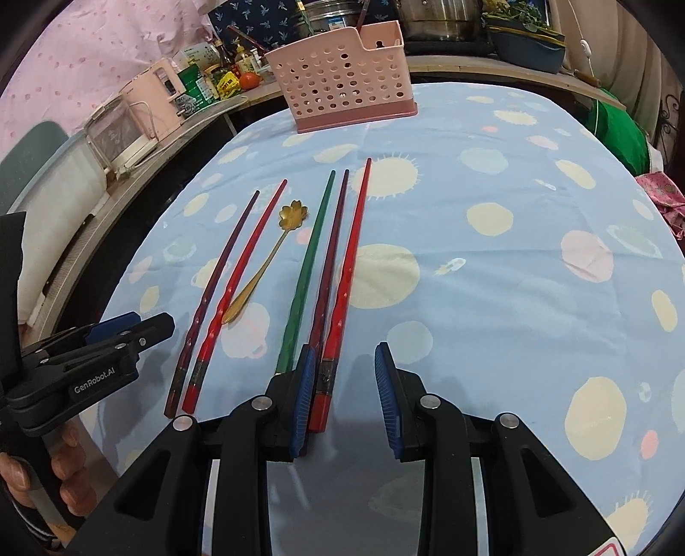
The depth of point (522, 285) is 5 inches.
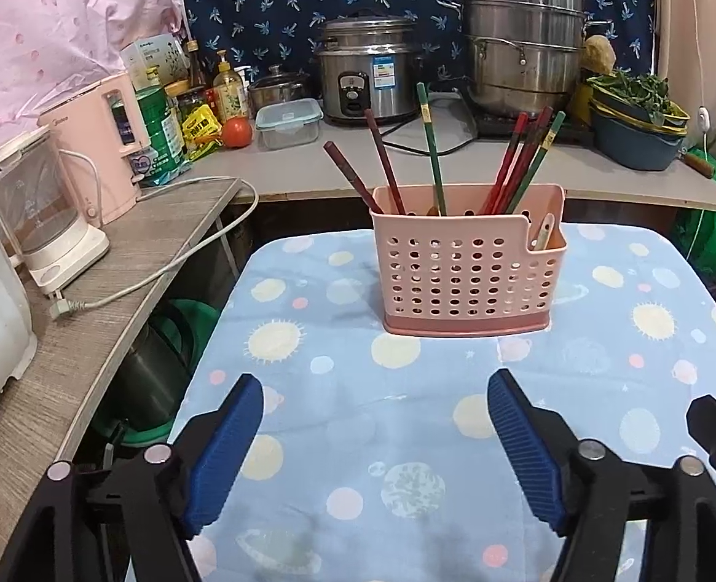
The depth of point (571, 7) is 19 inches.
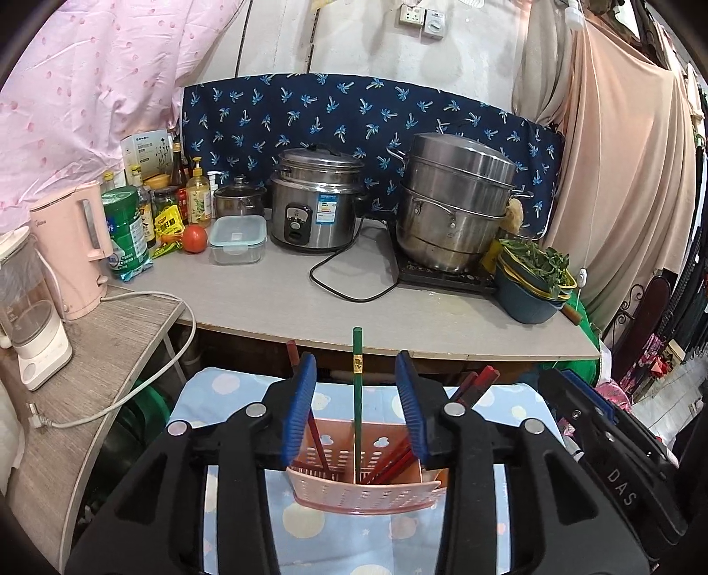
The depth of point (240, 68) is 28 inches.
